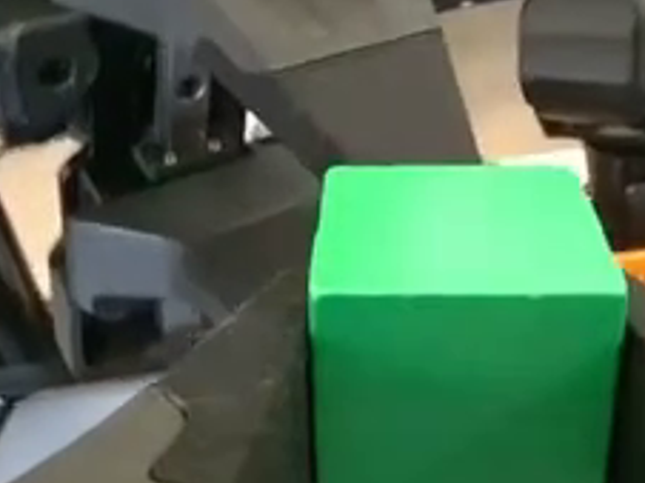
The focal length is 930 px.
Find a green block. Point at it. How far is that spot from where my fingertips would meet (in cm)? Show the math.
Where the fingertips would meet: at (446, 303), depth: about 10.9 cm
Green block: at (469, 298), depth: about 8.4 cm
Forward = object depth - fingertip depth = 8.4 - 10.9 = -2.5 cm
Right of the fingertips: about 0.0 cm
Down from the fingertips: about -0.5 cm
Distance = sqrt(forward^2 + right^2 + down^2) = sqrt((-2.5)^2 + 0.0^2 + (-0.5)^2) = 2.5 cm
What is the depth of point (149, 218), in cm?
16.7
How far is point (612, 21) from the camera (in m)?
0.412
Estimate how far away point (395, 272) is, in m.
0.087
